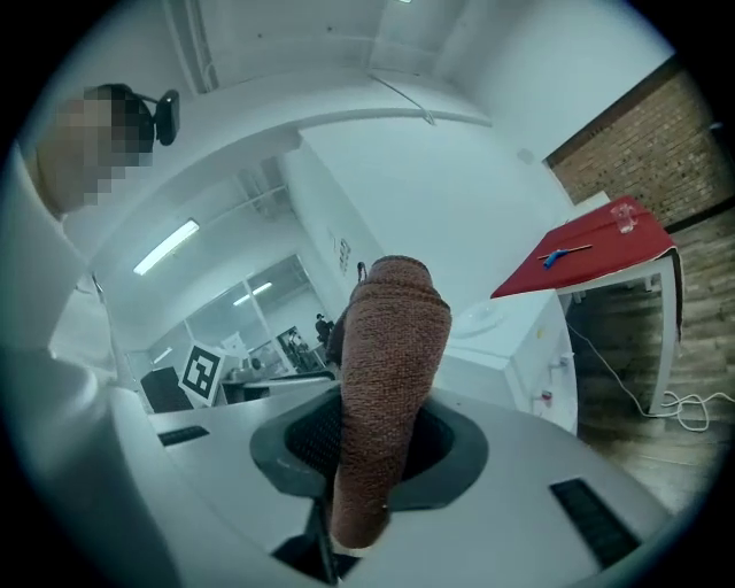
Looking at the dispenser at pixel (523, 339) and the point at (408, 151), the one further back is the point at (408, 151).
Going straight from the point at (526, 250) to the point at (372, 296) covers 1.41 metres.
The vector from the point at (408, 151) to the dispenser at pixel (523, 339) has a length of 1.16 metres.
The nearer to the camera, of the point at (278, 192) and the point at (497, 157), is the point at (497, 157).
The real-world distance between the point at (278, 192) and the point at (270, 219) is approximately 0.47 metres.
